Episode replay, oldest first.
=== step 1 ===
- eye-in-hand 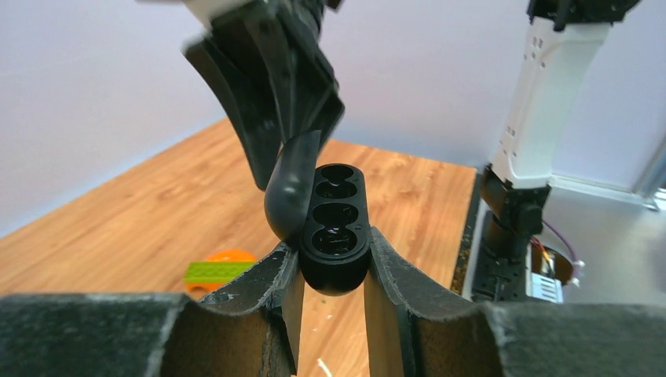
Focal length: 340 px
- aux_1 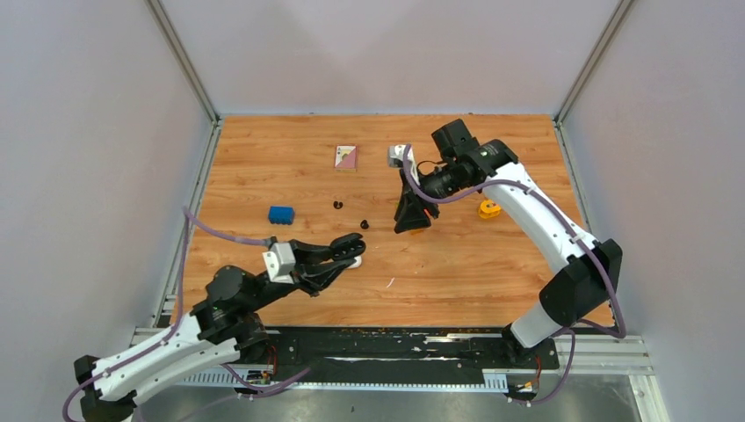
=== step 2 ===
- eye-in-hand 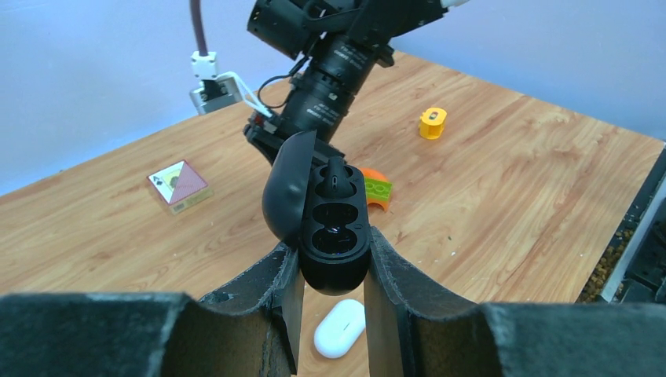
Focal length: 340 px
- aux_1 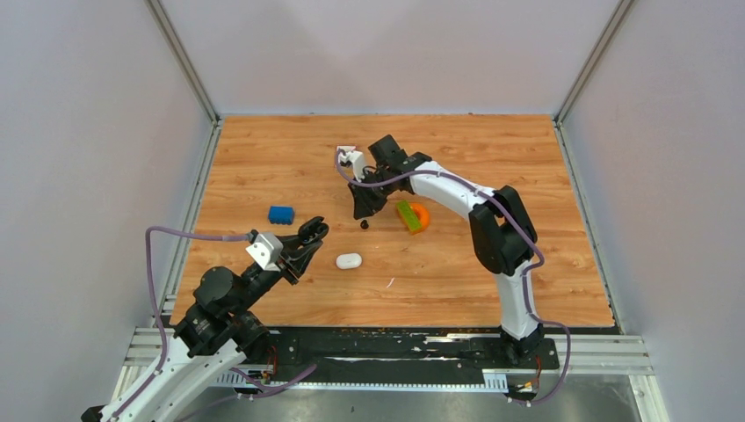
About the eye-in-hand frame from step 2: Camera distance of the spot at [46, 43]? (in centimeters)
50.4 cm
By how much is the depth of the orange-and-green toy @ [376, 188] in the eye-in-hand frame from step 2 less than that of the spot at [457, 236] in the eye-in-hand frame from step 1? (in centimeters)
8.7 cm
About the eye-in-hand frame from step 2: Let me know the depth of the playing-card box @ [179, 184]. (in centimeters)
51.8 cm
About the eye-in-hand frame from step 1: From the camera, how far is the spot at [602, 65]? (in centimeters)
60.3 cm
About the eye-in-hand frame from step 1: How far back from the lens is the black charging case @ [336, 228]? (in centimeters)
11.6 cm
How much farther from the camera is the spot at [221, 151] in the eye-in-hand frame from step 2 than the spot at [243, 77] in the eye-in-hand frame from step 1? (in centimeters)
35.0 cm
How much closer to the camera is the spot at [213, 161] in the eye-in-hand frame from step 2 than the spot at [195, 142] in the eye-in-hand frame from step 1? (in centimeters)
26.8 cm
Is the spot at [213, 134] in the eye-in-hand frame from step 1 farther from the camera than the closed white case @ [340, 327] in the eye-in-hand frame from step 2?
yes
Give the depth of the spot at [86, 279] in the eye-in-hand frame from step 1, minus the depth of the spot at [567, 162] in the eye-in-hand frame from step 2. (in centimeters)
-7.6 cm
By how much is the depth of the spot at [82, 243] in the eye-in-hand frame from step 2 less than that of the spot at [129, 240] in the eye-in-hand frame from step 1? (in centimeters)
9.5 cm
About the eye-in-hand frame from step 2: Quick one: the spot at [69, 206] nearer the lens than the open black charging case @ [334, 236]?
no
